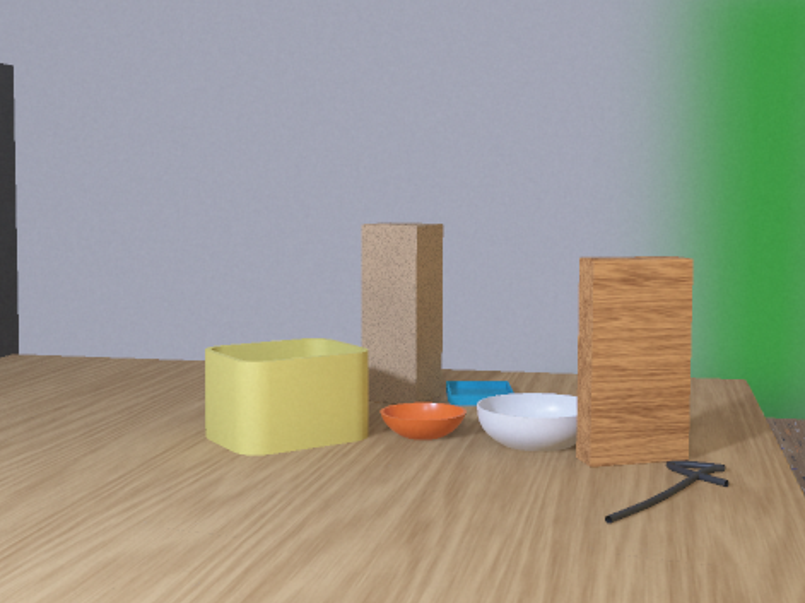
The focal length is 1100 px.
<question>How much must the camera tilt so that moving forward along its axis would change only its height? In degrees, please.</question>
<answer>approx. 84 deg</answer>
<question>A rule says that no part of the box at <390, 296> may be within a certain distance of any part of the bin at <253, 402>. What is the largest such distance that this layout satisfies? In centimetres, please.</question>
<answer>approx. 10.1 cm</answer>
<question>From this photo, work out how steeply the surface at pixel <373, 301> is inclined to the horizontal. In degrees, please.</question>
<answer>approx. 90 deg</answer>
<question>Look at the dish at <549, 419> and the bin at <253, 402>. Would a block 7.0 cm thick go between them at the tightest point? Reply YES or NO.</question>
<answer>YES</answer>
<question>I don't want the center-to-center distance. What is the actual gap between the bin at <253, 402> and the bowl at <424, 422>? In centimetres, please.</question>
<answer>approx. 1.1 cm</answer>
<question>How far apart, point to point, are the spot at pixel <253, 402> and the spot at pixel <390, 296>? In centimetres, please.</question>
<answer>approx. 26.3 cm</answer>
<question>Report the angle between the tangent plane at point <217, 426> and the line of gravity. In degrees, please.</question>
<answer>approx. 0 deg</answer>
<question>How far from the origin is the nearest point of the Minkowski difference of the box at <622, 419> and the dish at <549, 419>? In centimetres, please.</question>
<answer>approx. 0.9 cm</answer>
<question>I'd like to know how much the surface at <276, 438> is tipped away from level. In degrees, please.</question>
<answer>approx. 90 deg</answer>
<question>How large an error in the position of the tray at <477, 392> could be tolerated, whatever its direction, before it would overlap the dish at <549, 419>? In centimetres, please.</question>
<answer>approx. 11.6 cm</answer>
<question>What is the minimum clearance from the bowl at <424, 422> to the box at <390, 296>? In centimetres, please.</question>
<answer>approx. 9.7 cm</answer>
